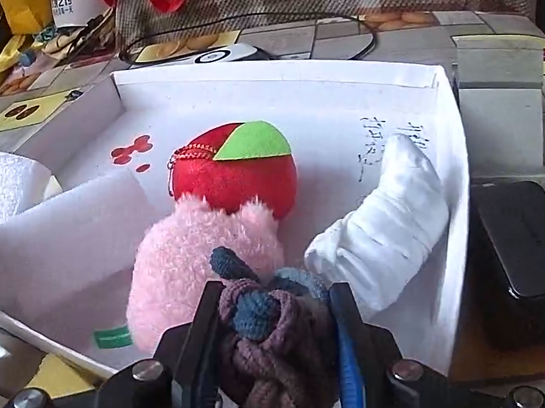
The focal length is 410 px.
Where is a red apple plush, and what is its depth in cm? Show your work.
Pixel: (232, 166)
Endpoints: (171, 156), (296, 174)
Apparent size = √((296 − 171)² + (174 − 156)²) = 126 px
Physical size ≈ 6.4 cm
Depth = focal length × physical size / apparent size = 410 × 6.4 / 126 = 20.8 cm
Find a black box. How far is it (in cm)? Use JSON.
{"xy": [533, 272], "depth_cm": 12.8}
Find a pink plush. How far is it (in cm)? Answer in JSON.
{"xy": [170, 276], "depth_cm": 14.3}
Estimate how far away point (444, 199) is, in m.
0.180
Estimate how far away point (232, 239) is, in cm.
15.4
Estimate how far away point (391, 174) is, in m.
0.180
